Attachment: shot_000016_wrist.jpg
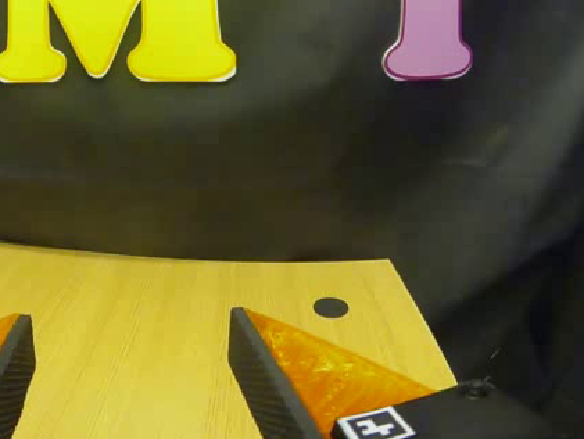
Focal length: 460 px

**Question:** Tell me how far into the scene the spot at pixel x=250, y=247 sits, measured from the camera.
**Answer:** Estimated at 29.9 in.

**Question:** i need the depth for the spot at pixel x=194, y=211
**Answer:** I'd say 27.5 in.

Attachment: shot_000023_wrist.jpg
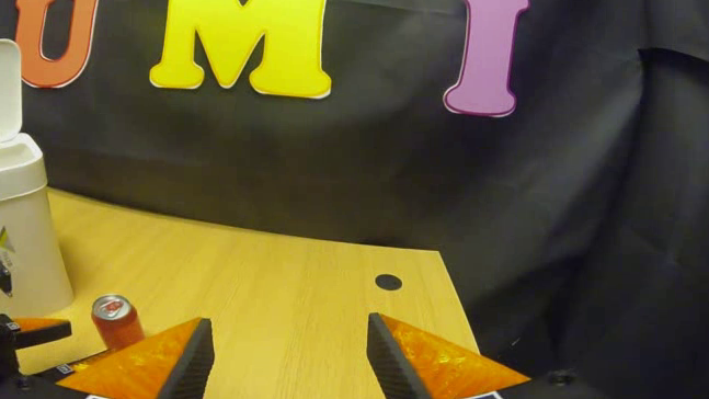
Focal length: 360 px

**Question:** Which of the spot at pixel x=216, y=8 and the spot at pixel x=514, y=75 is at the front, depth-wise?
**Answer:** The spot at pixel x=216, y=8, I think.

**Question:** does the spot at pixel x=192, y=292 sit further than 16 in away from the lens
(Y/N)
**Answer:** Y

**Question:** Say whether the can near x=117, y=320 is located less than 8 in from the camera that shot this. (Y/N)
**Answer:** N

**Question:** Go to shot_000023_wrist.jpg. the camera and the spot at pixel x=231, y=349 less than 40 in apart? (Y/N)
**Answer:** Y

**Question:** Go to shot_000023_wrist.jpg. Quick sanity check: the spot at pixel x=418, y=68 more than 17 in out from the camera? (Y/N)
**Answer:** Y

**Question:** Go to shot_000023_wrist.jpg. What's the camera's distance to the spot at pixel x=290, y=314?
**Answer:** The spot at pixel x=290, y=314 sits about 21.9 in away.

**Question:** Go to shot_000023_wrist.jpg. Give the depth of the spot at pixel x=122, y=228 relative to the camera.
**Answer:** 25.6 in, roughly.

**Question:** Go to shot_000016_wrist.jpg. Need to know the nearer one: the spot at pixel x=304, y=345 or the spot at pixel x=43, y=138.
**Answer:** The spot at pixel x=304, y=345 is in front.

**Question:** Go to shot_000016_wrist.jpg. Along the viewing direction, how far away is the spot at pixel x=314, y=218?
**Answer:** It's about 29.1 in away.

